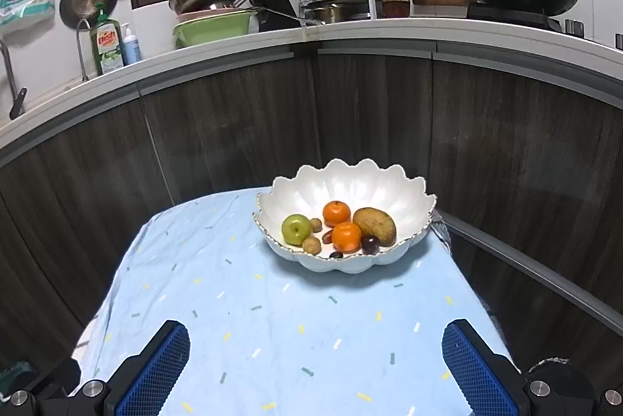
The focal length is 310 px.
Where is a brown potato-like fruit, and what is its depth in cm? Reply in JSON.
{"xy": [375, 225], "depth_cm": 45.9}
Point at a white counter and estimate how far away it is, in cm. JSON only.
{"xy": [361, 37], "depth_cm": 56.6}
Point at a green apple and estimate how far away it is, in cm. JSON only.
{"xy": [296, 229], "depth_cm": 46.8}
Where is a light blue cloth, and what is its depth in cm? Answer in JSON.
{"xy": [290, 337], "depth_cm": 35.9}
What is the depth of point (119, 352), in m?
0.341
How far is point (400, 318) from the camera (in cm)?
36.0
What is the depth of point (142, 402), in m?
0.071
